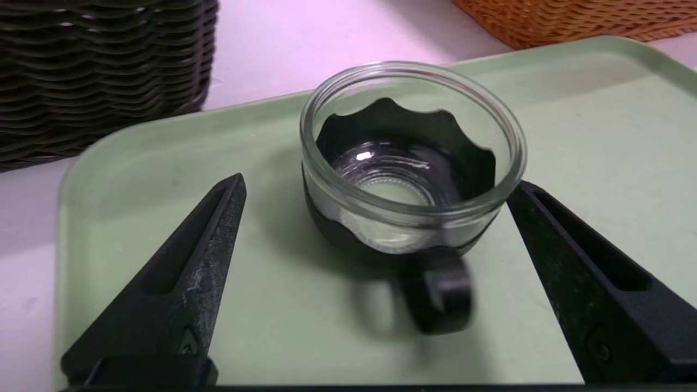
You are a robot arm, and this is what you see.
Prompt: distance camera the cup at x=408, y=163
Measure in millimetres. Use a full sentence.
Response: The cup at x=408, y=163 sits 156 millimetres from the camera.

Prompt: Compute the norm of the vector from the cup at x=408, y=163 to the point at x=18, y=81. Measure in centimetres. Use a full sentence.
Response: A string stretched from the cup at x=408, y=163 to the point at x=18, y=81 would measure 14.7 centimetres.

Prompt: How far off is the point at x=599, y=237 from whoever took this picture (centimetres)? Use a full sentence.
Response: The z-distance from the camera to the point at x=599, y=237 is 8.7 centimetres.

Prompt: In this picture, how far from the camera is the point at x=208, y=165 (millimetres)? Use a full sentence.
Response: The camera is separated from the point at x=208, y=165 by 168 millimetres.

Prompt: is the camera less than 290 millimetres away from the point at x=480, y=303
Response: yes

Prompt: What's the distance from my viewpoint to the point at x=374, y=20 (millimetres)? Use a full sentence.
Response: From where the picture was taken, the point at x=374, y=20 is about 282 millimetres away.

